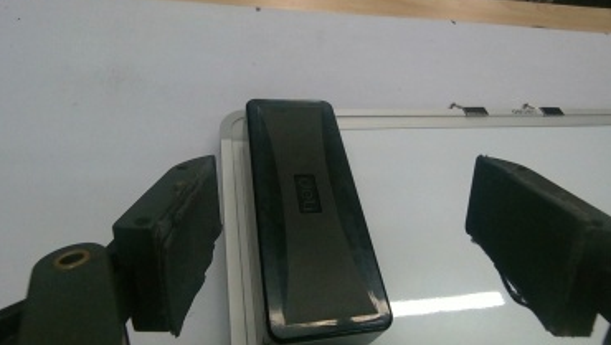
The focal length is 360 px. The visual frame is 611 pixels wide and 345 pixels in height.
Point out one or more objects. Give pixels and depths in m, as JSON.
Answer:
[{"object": "black eraser", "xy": [312, 215], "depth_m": 0.158}]

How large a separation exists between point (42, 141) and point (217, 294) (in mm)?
138

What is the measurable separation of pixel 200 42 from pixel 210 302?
0.204 m

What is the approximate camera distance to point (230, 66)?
0.270m

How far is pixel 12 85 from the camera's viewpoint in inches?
8.95

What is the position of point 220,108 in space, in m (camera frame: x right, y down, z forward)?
(-0.057, -0.044, 0.243)

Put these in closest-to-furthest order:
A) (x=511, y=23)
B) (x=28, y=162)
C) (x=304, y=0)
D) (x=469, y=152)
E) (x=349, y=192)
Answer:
(x=349, y=192) < (x=28, y=162) < (x=469, y=152) < (x=304, y=0) < (x=511, y=23)

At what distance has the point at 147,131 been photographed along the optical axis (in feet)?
0.726

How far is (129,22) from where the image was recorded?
0.932 ft

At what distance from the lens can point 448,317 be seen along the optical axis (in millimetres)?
175

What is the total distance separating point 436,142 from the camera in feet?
0.791

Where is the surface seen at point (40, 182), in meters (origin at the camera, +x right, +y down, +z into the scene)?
(-0.141, 0.005, 0.190)

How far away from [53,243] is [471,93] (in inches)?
12.01

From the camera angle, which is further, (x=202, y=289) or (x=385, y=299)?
(x=202, y=289)

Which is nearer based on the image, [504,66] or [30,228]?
[30,228]

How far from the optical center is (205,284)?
172mm

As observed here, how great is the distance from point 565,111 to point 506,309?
0.610 feet

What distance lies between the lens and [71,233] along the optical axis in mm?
176
